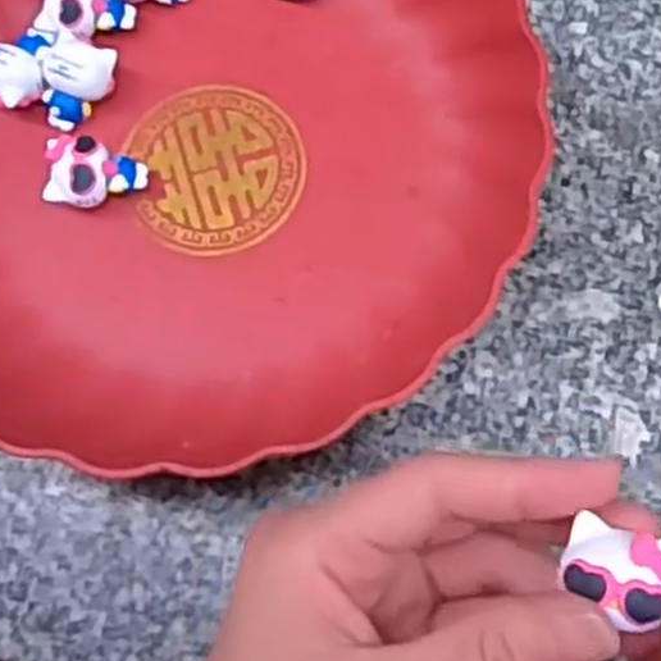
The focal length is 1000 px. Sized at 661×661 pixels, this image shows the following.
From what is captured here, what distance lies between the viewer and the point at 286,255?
14.91 inches

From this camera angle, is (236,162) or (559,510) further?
(236,162)

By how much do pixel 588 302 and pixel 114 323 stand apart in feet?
0.574

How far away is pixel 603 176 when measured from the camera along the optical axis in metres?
0.379

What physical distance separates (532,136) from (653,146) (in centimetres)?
7.4

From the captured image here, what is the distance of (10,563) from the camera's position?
1.173 feet

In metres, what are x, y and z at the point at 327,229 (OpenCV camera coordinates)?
(0.000, -0.039, 0.379)

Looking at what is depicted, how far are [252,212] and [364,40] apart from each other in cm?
8.4

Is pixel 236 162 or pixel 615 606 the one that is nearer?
pixel 615 606

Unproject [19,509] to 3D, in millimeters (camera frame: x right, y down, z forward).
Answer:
(-106, 61, 363)

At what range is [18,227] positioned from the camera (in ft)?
1.258

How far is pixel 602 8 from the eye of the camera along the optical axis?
399 mm

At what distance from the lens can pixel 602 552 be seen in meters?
0.217

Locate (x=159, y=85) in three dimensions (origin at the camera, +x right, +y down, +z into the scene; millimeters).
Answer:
(-67, -98, 402)

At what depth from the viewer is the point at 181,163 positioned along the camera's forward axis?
39.1 cm

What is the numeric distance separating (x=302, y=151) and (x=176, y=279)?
0.228 ft

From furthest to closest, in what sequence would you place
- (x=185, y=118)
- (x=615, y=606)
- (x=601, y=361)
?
(x=185, y=118) → (x=601, y=361) → (x=615, y=606)

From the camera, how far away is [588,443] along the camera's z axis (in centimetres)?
35.2

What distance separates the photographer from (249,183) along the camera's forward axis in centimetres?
38.6

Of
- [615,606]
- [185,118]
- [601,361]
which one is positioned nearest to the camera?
[615,606]

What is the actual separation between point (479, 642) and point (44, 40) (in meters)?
0.291

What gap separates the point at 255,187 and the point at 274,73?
0.167 feet
